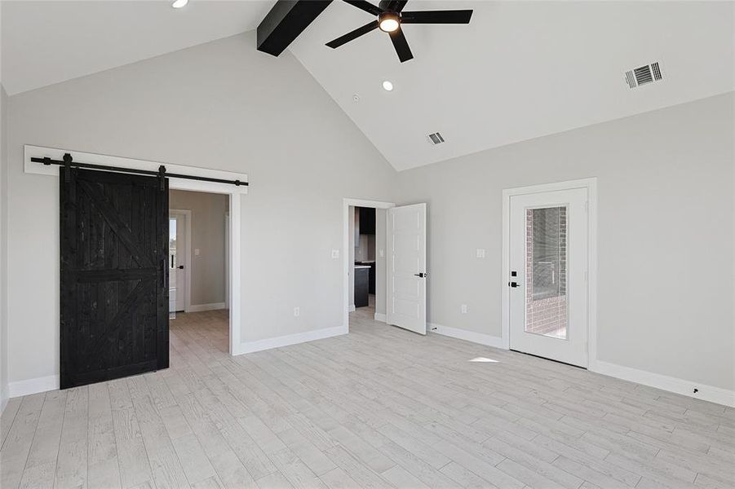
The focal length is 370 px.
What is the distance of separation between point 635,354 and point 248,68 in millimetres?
5556

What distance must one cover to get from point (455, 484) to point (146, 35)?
4.43m

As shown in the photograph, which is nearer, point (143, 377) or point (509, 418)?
point (509, 418)

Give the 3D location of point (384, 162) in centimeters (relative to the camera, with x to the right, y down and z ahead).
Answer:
(30, -142, 634)

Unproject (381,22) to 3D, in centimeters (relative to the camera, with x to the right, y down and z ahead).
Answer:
(11, -178, 292)

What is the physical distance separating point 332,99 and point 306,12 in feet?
6.18

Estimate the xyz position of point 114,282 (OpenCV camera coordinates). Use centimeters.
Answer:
(-261, 39, 377)

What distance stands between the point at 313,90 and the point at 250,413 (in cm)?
434

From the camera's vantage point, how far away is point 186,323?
21.1 ft

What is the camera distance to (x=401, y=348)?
195 inches

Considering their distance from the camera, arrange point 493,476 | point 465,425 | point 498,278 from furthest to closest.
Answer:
1. point 498,278
2. point 465,425
3. point 493,476

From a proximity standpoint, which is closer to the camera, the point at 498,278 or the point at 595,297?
the point at 595,297

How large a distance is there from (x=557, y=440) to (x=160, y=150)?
469 centimetres

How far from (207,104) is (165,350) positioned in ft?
9.60

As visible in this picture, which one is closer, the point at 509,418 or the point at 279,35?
the point at 509,418

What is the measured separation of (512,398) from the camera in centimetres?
333

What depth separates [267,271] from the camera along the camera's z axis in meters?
4.91

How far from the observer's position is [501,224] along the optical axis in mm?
4910

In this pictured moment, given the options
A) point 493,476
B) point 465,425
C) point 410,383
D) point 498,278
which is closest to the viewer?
point 493,476

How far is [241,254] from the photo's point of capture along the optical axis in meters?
4.68

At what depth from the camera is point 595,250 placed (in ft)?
13.2

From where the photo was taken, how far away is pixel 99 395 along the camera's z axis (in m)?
3.40

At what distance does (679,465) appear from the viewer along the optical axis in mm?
2348
